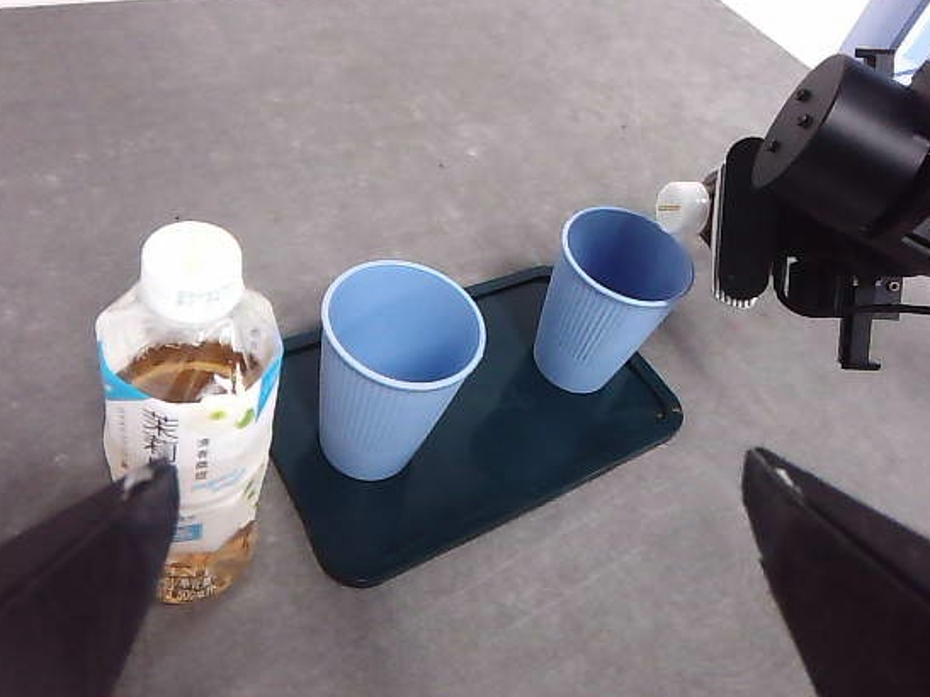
Q1. Which sideways direction is away from the bottle for the gripper, left or right?
A1. Right

Q2. Quick one: left or right to back the gripper off from the tray @ (516, 441)?
A2. Left

Q3. versus the tray @ (516, 441), is the bottle farther or closer in camera depth?
A3. Closer

